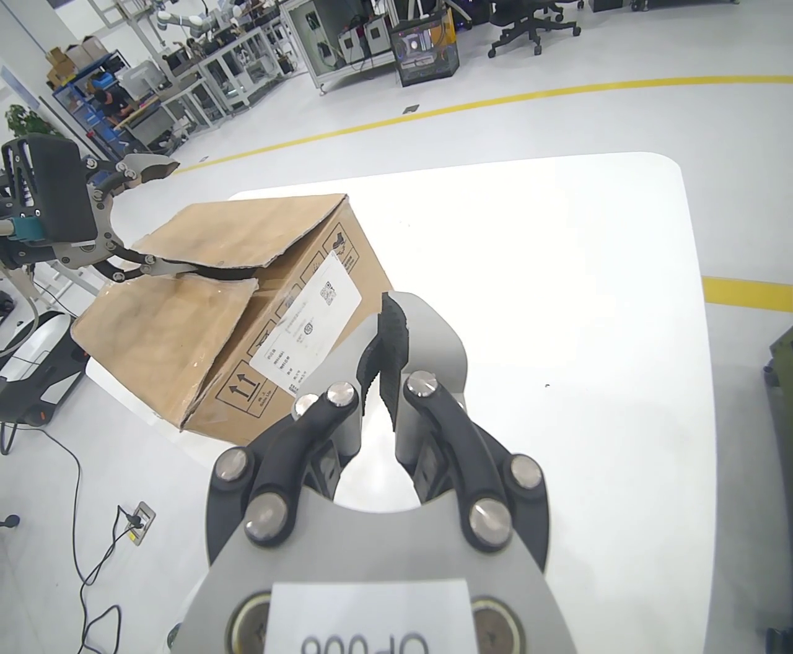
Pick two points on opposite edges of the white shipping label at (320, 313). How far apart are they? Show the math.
Actual size ≈ 12.6 cm
Endpoints: (271, 381), (348, 276)
Size in pixels = sqrt((348 - 271)^2 + (381 - 276)^2) = 130 px
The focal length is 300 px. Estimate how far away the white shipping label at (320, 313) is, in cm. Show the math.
Distance = focal length * actual size / size in pixels = 300 * 12.6 / 130 = 29.1 cm
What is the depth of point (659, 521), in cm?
20.0
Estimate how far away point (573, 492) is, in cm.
23.0
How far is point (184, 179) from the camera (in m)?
3.223
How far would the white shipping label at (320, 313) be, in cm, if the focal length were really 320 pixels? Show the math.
Distance = focal length * actual size / size in pixels = 320 * 12.6 / 130 = 31.0 cm
